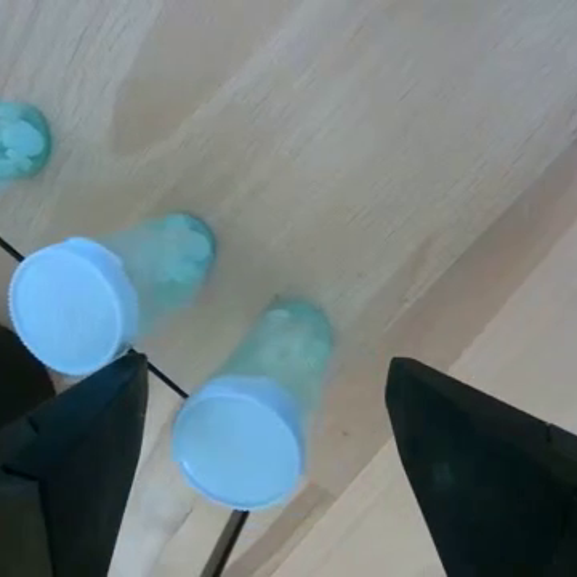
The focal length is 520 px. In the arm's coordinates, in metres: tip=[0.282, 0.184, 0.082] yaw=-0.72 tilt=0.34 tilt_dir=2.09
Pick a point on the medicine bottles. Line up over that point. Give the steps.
Medicine bottles: pixel (242, 420)
Spot straight below the gripper: (270, 383)
Offset right in the image ≈ -0.001 m
Offset up in the image ≈ -0.001 m
Image right, in the arm's axes = (cos(yaw), sin(yaw)) = (cos(-0.72), sin(-0.72)) = (0.752, -0.659)
Image up, in the arm's axes = (-sin(yaw), cos(yaw)) = (0.659, 0.752)
Move = offset right · image right + offset up · image up = -0.001 · (0.752, -0.659) + (-0.001) · (0.659, 0.752) = (-0.001, 0.000) m
New position = tip + move = (0.282, 0.184) + (-0.001, 0.000) = (0.281, 0.184) m
Length of the move = √((-0.001)² + 0.000²) = 0.001 m
Lined up to begin with (within 0.02 m)? 0.001 < 0.02, so yes
